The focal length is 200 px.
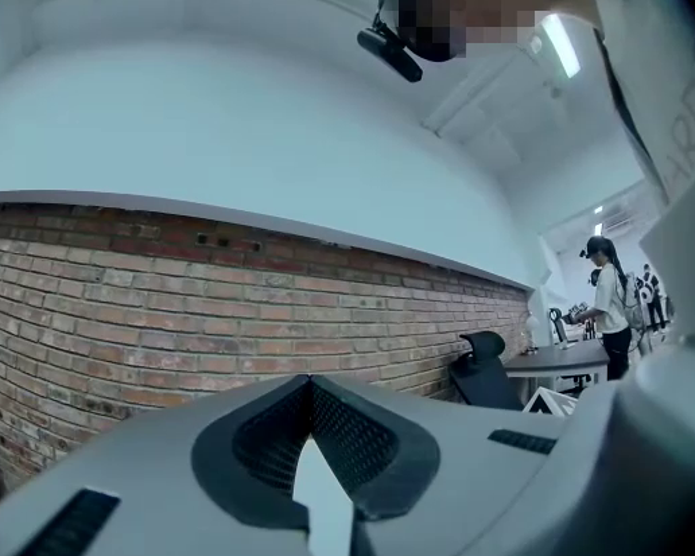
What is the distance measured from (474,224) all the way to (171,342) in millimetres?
2012

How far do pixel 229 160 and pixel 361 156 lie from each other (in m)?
0.674

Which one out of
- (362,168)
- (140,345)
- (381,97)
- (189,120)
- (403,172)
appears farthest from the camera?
(381,97)

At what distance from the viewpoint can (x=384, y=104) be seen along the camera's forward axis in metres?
1.420

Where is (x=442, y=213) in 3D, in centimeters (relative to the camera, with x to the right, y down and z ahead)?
(62.8, -41.7, 126.4)

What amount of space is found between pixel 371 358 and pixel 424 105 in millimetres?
2502

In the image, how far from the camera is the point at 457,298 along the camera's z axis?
4.343 ft

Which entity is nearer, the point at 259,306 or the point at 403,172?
the point at 259,306

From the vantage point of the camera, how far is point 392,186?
104.9 centimetres

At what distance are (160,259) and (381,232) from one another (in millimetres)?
870

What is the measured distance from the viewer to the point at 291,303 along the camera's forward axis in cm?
72.0

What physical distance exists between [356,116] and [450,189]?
900mm

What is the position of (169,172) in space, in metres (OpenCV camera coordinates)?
(-0.576, -0.352, 0.469)

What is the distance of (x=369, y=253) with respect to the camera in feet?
3.261

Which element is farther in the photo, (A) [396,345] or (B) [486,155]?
(B) [486,155]

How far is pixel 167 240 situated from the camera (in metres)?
0.536

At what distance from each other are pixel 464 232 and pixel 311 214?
116.3cm

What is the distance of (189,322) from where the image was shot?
0.519 m

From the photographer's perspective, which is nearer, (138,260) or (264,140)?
(138,260)

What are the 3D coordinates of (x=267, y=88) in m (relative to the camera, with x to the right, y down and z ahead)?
(-0.401, -1.048, 0.806)

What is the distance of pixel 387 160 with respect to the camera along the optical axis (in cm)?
110.8

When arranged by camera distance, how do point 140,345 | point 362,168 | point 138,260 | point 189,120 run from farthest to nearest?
point 362,168 > point 189,120 > point 138,260 > point 140,345

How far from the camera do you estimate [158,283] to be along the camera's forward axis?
1.615ft
